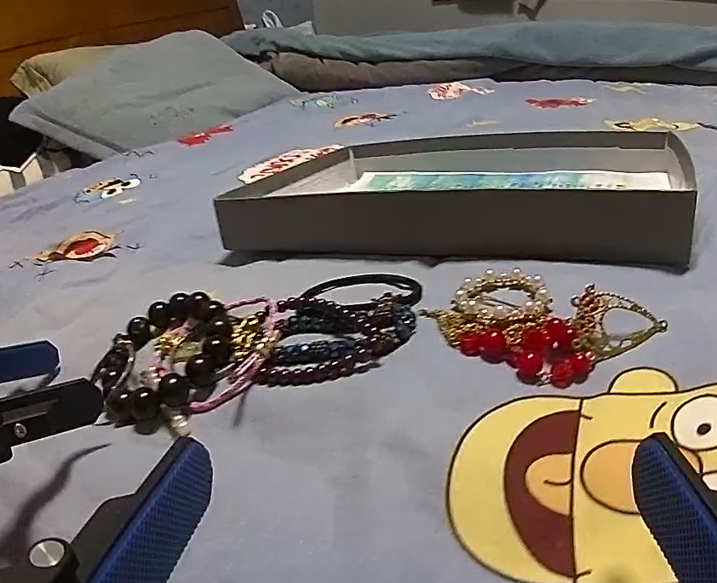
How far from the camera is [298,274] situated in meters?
0.297

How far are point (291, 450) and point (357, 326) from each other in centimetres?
5.9

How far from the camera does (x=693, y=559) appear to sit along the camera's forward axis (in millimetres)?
69

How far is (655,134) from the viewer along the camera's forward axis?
348mm

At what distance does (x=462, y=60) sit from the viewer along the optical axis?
123.0 cm

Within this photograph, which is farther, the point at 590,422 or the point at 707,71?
the point at 707,71

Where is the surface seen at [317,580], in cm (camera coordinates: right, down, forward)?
(-1.3, 8.0, 13.0)

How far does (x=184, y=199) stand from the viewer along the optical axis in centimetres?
55.9

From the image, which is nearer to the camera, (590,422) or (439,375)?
(590,422)

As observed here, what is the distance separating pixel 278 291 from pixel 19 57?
1.381 m

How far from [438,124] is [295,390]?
64.0 cm

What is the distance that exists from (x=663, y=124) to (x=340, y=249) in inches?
19.60

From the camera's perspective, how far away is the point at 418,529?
0.452 ft

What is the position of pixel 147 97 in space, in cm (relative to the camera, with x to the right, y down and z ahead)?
(-47.8, -42.7, 104.7)

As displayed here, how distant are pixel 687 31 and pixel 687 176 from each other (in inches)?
43.29

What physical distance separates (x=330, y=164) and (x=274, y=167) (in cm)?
17.4

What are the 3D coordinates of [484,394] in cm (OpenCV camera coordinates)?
(4.3, 3.5, 17.5)

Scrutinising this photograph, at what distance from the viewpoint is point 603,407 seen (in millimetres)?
156

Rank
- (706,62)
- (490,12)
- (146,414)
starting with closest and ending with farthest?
(146,414)
(706,62)
(490,12)

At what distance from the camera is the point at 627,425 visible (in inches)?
5.78

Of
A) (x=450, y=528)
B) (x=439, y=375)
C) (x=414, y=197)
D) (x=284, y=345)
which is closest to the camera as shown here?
(x=450, y=528)

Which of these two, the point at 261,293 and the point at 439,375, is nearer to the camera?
the point at 439,375

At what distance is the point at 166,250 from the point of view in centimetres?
41.4
